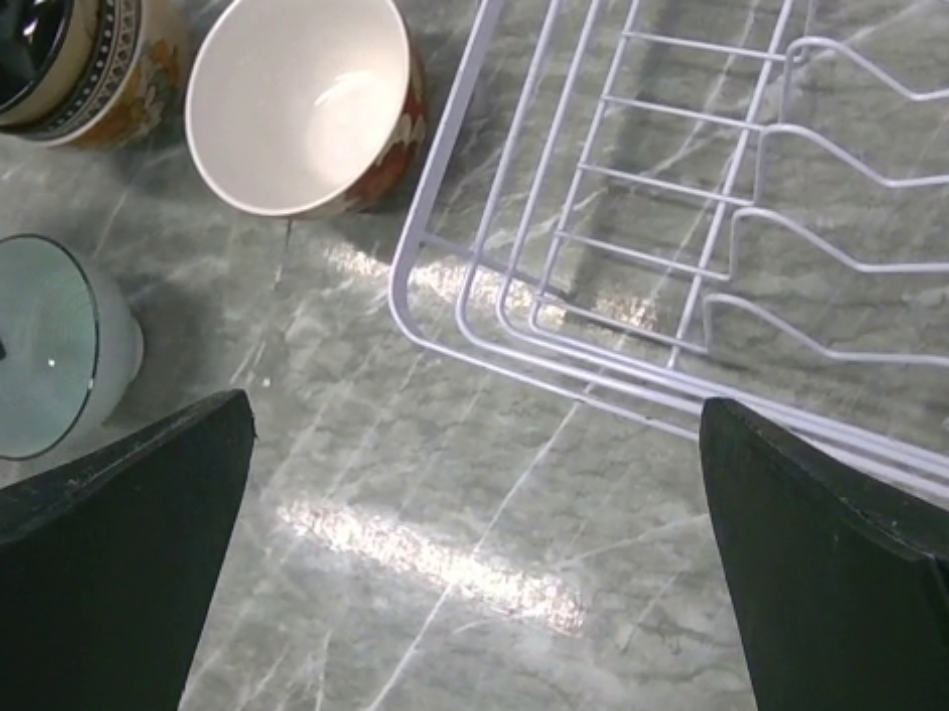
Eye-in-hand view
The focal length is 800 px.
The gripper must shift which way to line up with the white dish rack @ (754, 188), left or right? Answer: right
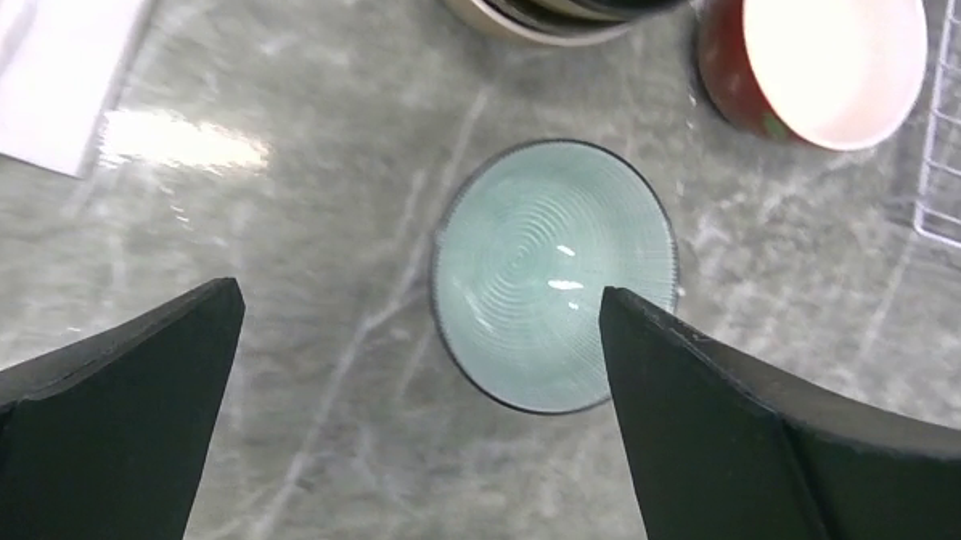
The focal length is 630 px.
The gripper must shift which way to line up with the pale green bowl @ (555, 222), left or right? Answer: right
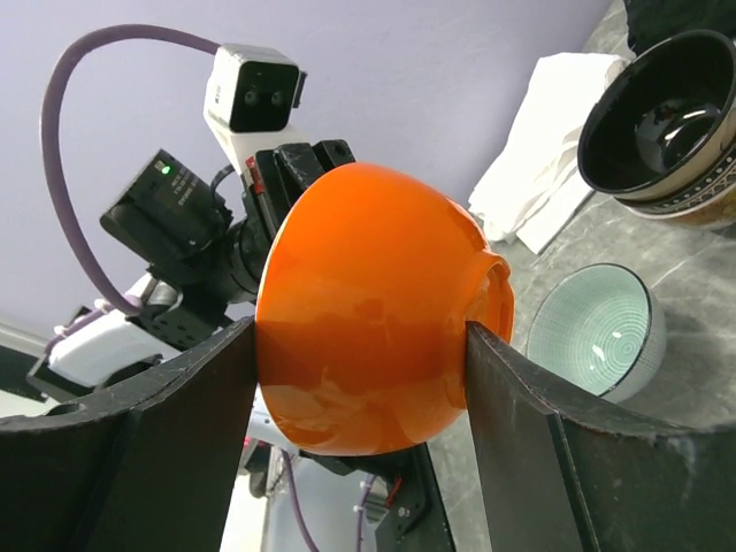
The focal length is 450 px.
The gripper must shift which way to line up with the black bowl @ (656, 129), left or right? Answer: right
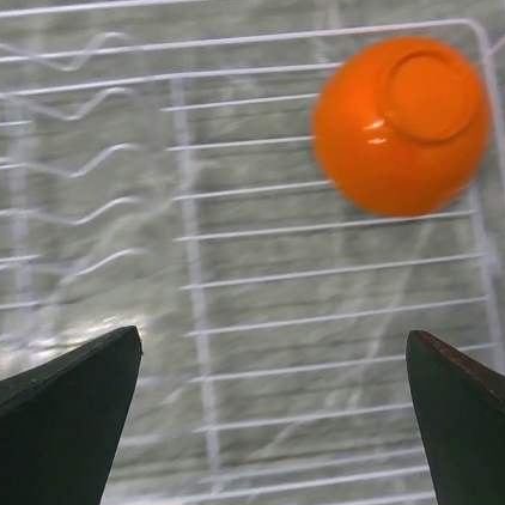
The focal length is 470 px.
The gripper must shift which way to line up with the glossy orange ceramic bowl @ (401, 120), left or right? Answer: right
